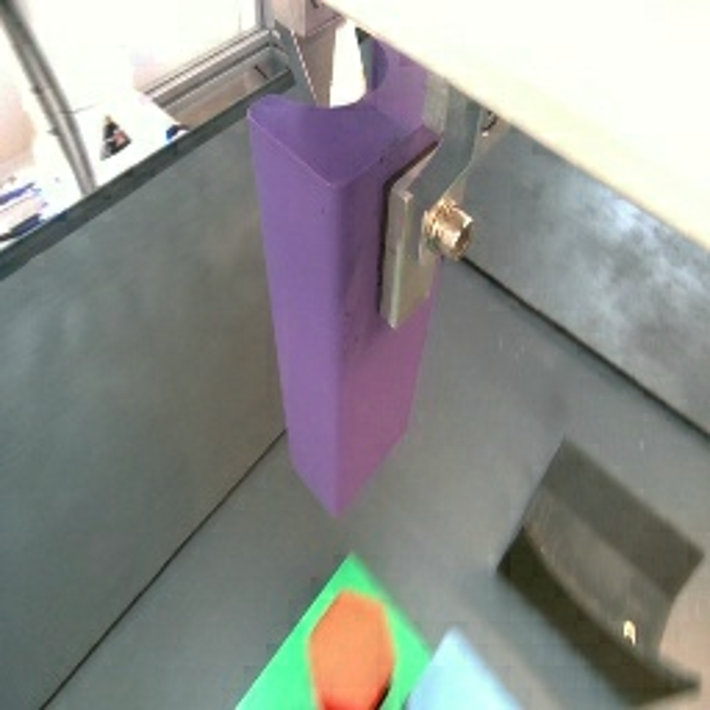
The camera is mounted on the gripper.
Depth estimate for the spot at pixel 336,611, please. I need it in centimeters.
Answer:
approx. 26.0 centimeters
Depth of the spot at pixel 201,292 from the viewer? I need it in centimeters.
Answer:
approx. 38.5 centimeters
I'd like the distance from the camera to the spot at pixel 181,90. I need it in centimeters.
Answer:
approx. 84.0 centimeters
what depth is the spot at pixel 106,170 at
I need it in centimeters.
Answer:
approx. 48.0 centimeters
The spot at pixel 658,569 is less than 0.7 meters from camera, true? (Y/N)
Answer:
Y
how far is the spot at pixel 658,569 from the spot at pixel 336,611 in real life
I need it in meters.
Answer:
approx. 0.281 meters
